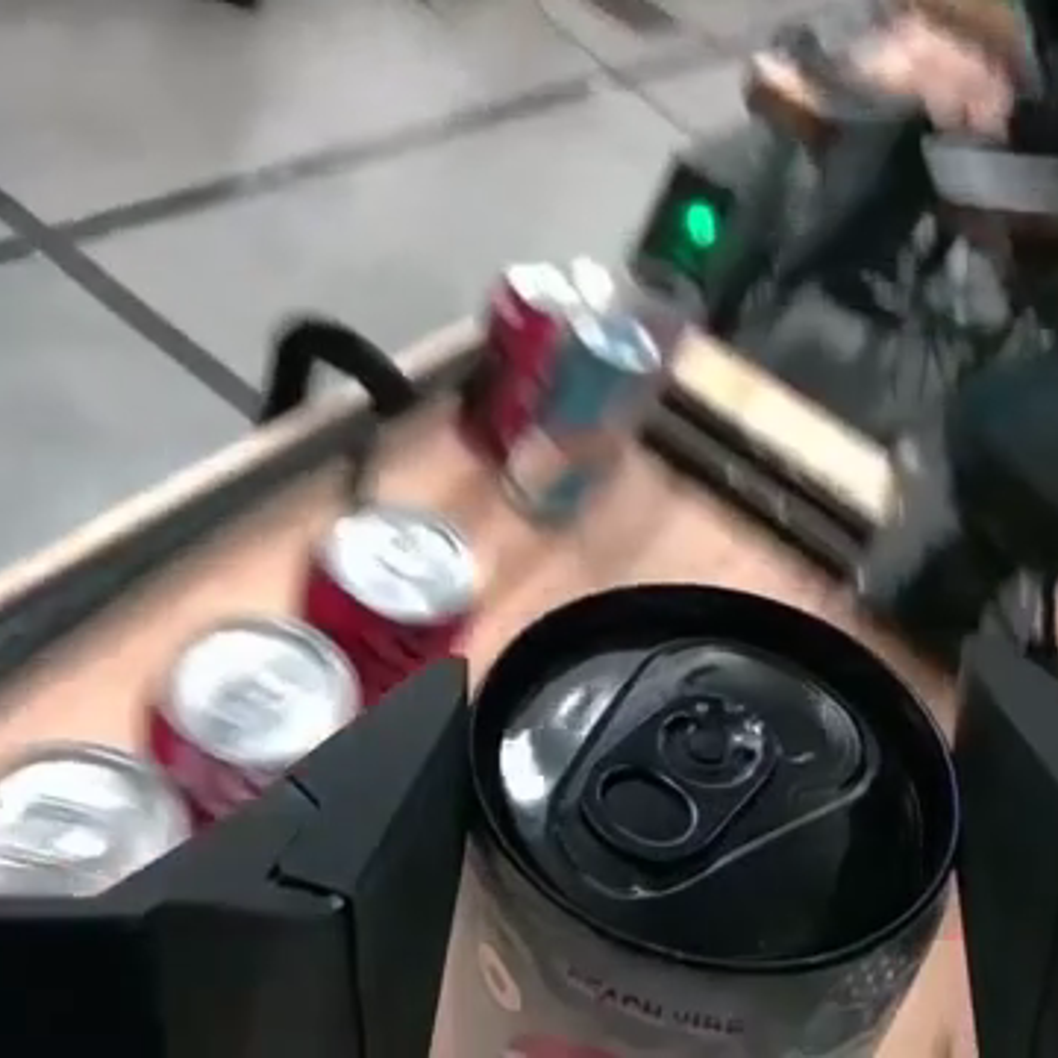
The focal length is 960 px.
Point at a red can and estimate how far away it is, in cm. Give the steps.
Position in the image: (533, 292)
Edge pixels: (481, 450), (545, 264)
Apparent span = √((545 - 481)² + (450 - 264)²) = 197 px
Real span ≈ 12.8 cm
Distance = focal length × real span / apparent span = 960 × 12.8 / 197 = 62.4 cm
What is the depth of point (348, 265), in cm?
230.7
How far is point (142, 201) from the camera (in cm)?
221.3
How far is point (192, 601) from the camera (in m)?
0.495
